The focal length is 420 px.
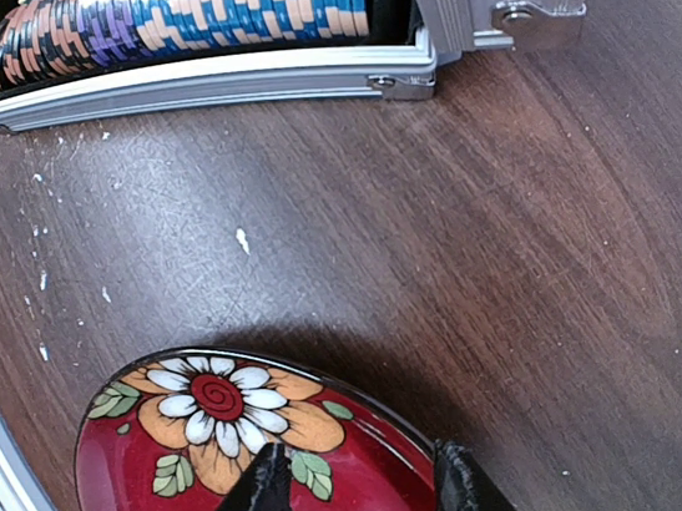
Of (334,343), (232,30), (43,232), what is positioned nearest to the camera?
(232,30)

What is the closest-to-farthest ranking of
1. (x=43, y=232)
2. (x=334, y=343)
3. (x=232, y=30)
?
(x=232, y=30) < (x=334, y=343) < (x=43, y=232)

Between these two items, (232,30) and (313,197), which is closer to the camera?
(232,30)

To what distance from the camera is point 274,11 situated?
0.10 meters

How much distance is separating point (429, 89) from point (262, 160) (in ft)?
0.19

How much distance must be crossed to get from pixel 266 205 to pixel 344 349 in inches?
2.05

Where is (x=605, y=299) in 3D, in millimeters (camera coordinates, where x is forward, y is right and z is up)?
(114, 82, -15)

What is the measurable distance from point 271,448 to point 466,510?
45mm

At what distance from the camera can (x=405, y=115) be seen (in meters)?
0.12

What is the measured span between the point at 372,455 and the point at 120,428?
92 millimetres

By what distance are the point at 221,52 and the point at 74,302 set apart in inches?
4.62

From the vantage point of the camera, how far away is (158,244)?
142mm

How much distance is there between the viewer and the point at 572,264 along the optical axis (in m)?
0.12

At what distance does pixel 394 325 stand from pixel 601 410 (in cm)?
7.6

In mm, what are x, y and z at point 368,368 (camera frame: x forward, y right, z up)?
(129, 8, -35)

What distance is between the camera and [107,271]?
0.485ft

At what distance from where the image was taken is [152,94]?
0.12 m

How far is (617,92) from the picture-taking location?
110 millimetres

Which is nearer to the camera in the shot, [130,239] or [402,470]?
[402,470]

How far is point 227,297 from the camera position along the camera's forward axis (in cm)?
13.7

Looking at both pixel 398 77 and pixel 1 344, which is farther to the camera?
pixel 1 344

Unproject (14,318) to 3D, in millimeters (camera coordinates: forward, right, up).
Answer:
(162, -158, -32)

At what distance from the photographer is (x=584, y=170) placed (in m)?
0.11
